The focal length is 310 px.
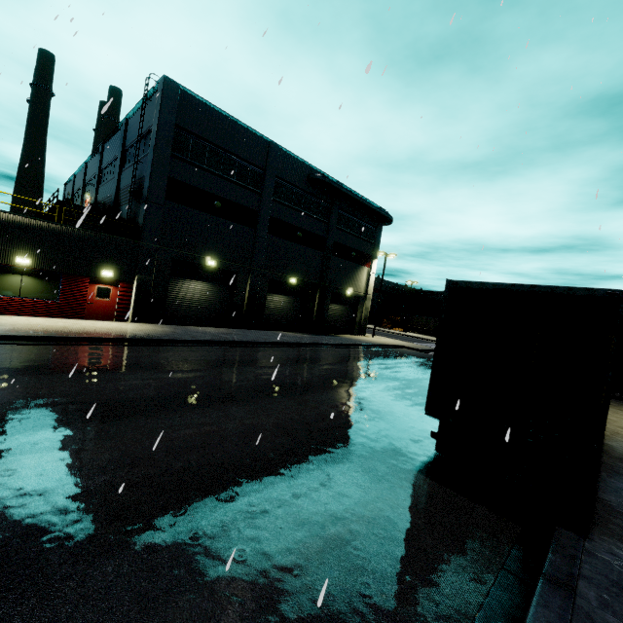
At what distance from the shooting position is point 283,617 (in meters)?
3.10

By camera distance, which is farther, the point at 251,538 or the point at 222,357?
the point at 222,357

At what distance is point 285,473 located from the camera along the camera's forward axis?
567 cm

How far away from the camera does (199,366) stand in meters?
12.2

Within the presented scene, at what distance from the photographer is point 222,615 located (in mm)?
3031

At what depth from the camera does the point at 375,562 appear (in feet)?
13.0

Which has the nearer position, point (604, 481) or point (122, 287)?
point (604, 481)

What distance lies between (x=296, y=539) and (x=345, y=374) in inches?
434

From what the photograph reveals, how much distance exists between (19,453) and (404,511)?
634 centimetres

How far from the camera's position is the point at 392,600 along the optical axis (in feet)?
11.4

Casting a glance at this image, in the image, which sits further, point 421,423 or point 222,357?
point 222,357

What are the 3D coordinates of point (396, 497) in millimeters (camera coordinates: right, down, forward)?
(1490, 3261, 5449)

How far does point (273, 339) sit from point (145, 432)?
599 inches

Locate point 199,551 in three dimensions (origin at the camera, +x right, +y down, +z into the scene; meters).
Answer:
(-1.34, 2.87, 3.72)

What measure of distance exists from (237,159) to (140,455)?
22.0 metres

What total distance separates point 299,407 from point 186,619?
21.1ft

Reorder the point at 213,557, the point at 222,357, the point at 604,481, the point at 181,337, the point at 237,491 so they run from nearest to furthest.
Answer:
the point at 213,557 → the point at 237,491 → the point at 604,481 → the point at 222,357 → the point at 181,337

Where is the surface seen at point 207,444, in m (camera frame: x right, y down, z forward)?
(-2.09, 2.68, 6.29)

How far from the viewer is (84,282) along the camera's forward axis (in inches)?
680

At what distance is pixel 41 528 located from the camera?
3705 millimetres

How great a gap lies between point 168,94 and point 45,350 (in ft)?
54.0

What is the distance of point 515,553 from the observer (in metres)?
4.42

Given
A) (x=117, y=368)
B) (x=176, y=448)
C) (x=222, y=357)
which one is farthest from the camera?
(x=222, y=357)
